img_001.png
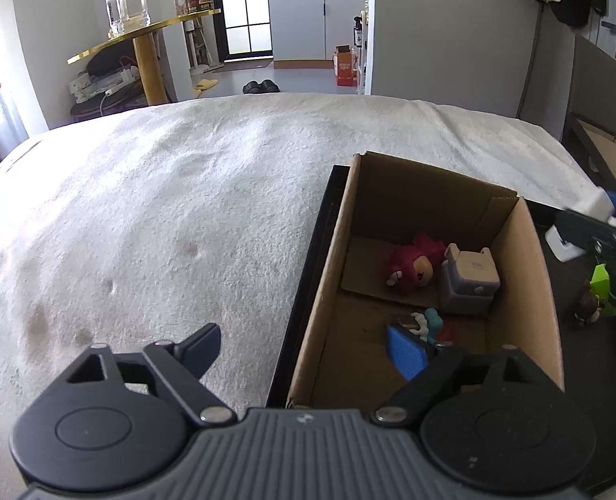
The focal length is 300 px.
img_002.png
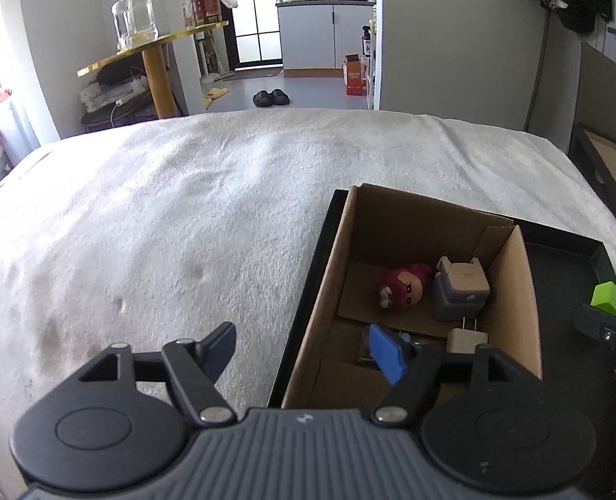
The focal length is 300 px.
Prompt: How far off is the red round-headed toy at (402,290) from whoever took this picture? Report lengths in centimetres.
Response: The depth is 24 centimeters.

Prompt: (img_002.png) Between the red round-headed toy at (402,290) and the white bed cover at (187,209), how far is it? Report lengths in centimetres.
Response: About 32 centimeters.

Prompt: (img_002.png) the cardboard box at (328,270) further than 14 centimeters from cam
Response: yep

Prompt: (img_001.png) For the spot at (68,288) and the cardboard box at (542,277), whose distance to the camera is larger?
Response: My answer is the spot at (68,288).

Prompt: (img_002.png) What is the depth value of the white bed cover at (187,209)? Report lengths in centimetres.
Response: 41 centimeters, roughly.

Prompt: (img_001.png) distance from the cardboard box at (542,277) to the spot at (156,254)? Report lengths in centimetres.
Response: approx 36 centimeters

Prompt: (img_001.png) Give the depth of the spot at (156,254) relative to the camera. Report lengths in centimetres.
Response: 30 centimeters.

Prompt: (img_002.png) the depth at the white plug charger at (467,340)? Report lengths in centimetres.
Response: It's 22 centimeters away.

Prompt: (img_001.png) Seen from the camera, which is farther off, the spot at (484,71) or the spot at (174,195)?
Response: I'd go with the spot at (484,71).

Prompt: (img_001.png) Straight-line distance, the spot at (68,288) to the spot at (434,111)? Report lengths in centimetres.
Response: Straight line: 74 centimeters.

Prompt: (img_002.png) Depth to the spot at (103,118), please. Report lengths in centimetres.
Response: Approximately 111 centimeters.

